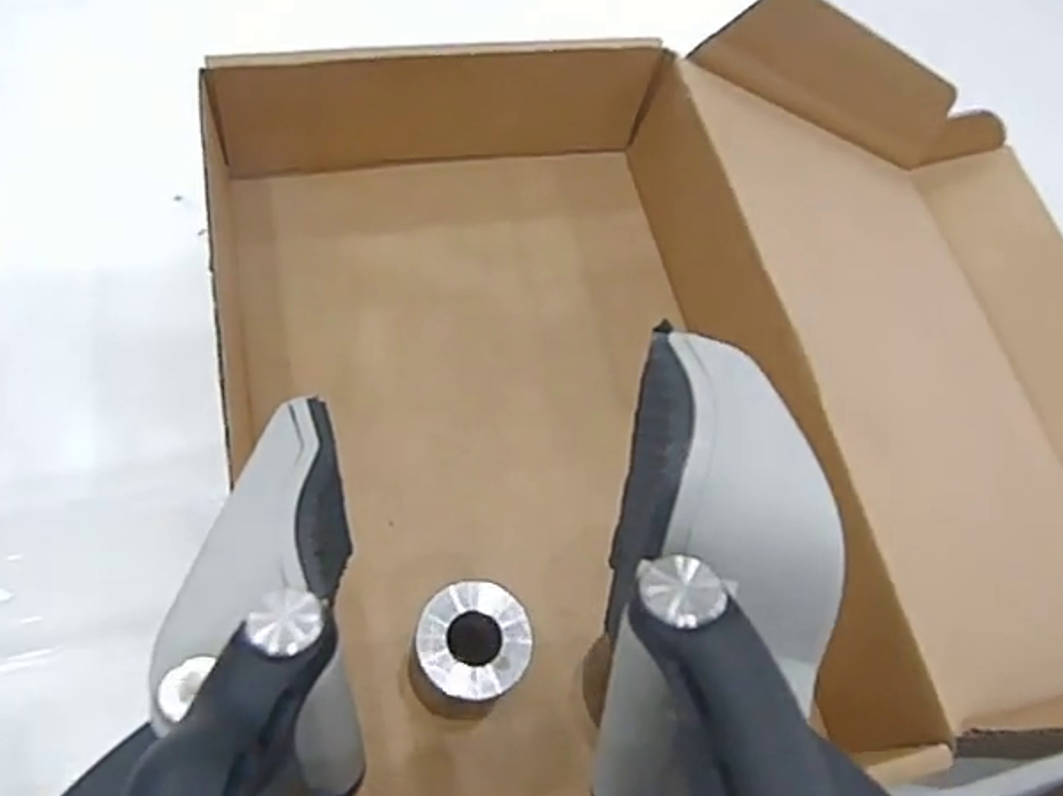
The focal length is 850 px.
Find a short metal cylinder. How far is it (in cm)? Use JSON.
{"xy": [473, 631], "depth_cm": 29.5}
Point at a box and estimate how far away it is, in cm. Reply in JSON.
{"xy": [450, 246], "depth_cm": 39.9}
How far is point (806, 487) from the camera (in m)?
0.100
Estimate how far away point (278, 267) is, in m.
0.381
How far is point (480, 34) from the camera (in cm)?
47.0
